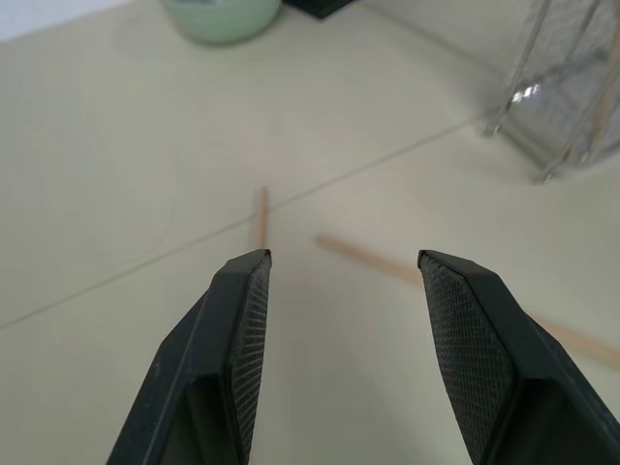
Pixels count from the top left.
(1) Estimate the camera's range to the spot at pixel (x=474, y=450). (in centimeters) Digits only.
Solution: 7.0
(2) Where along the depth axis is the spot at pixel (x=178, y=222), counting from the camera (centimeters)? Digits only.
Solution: 27.5
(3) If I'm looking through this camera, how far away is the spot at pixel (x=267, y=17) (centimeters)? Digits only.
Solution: 38.3
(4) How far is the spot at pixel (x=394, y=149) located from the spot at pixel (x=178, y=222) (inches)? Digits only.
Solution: 6.6
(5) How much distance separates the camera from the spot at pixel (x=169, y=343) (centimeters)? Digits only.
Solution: 6.6
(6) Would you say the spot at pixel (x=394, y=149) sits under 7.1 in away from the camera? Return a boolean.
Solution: false
